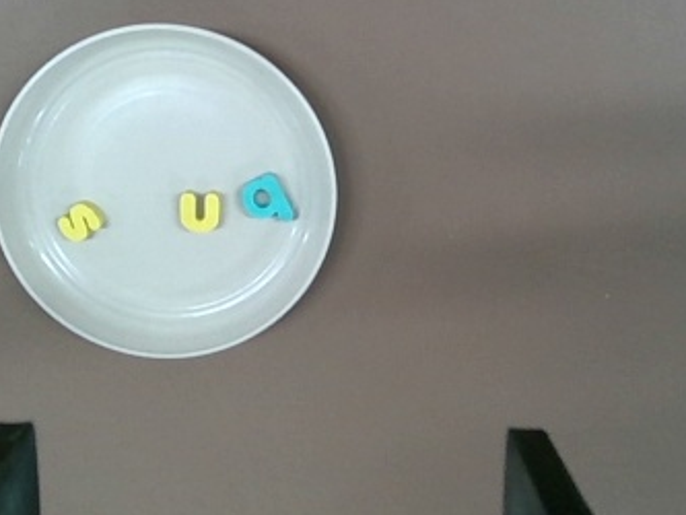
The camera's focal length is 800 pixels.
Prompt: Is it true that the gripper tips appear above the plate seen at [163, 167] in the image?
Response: No.

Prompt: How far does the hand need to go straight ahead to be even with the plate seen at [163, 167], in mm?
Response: 320 mm.

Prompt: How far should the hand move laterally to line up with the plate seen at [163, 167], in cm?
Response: Left by 8.6 cm.

